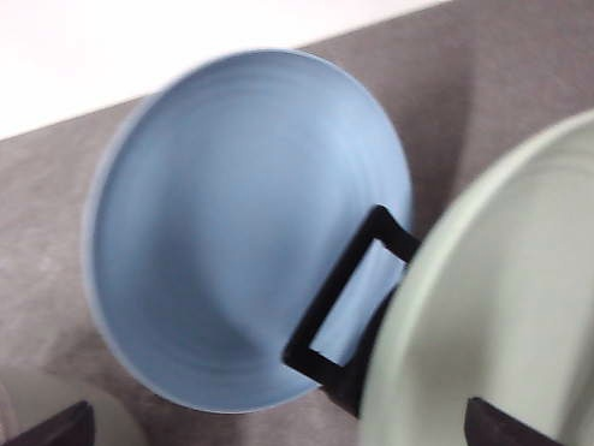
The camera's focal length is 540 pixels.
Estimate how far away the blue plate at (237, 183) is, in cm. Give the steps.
True size ≈ 19.2 cm
Edge pixels: (145, 383), (329, 63)
Size in the image = √((329 − 145)² + (383 − 63)²) = 369 px
Depth = focal length × true size / size in the image = 540 × 19.2 / 369 = 28.1 cm
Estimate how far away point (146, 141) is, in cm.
26.1
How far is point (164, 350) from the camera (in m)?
0.293
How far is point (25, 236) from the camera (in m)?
0.621
